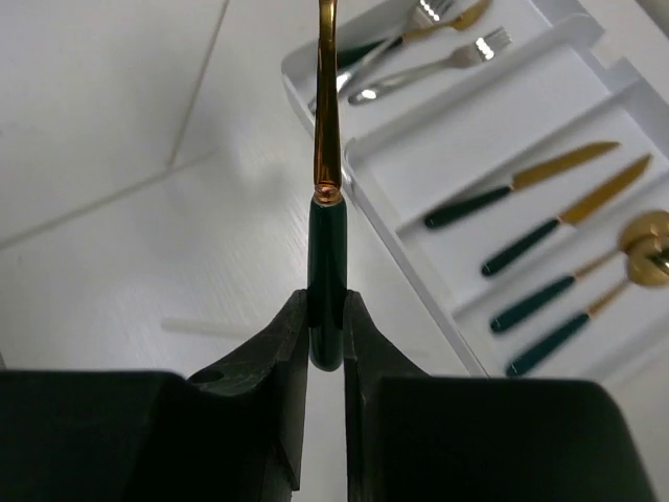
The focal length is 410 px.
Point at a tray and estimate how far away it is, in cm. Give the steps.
Pixel: (452, 135)
Edges: (413, 45), (608, 286)
Apparent span = sqrt((608 - 413)^2 + (286 - 45)^2) = 310 px
Physical span: about 28.8 cm
Distance = focal length * physical span / apparent span = 410 * 28.8 / 310 = 38.1 cm
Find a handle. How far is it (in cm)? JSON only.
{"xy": [521, 246], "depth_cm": 35.3}
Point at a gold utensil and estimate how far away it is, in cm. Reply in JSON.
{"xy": [602, 194], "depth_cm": 36.4}
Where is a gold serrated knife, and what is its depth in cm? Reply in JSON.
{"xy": [450, 213], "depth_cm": 35.5}
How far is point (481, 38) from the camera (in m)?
0.402
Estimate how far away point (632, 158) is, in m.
0.371
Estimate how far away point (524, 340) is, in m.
0.341
